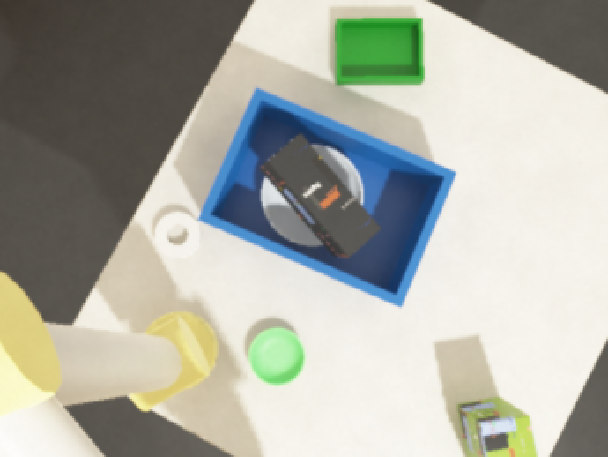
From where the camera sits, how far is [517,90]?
3.915 feet

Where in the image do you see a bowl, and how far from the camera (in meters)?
(277, 357), 1.166 meters

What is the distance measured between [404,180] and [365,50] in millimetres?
210

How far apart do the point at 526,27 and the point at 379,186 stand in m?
1.19

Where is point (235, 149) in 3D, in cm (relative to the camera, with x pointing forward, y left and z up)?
(106.2, 9.4, 10.9)

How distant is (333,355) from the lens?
46.12 inches

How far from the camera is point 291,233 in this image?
115.4 centimetres

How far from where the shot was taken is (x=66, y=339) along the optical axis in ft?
1.90

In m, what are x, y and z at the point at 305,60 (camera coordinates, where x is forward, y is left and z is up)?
(1.190, -0.003, 0.259)

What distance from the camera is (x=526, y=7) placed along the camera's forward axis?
214.9cm

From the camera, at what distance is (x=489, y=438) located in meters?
1.02

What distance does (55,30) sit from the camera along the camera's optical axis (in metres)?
2.12

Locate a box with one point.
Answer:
(319, 198)

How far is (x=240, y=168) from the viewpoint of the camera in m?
1.18
